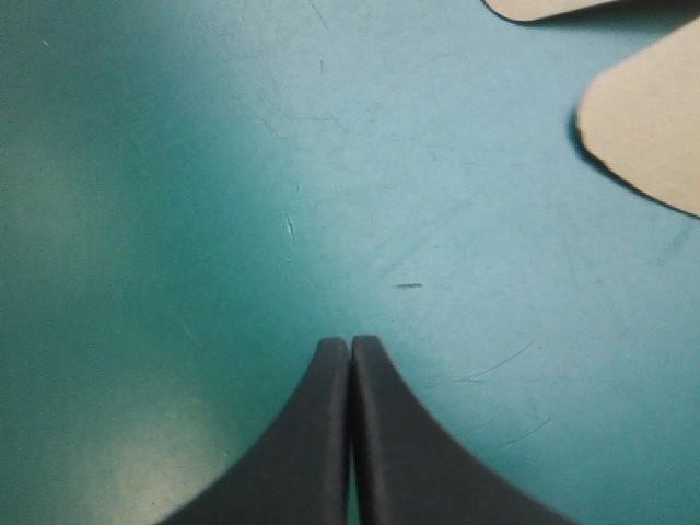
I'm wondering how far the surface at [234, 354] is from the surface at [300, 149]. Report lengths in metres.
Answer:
Taking depth into account, the surface at [300, 149] and the surface at [234, 354] are 0.083 m apart.
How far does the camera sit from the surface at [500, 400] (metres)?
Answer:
The depth of the surface at [500, 400] is 0.188 m.
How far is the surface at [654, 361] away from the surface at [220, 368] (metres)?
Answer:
The estimated distance from the surface at [220, 368] to the surface at [654, 361] is 0.152 m.
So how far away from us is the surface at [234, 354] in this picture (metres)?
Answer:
The depth of the surface at [234, 354] is 0.198 m.
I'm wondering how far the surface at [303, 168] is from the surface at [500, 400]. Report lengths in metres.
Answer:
The distance separating the surface at [500, 400] and the surface at [303, 168] is roughly 0.112 m.
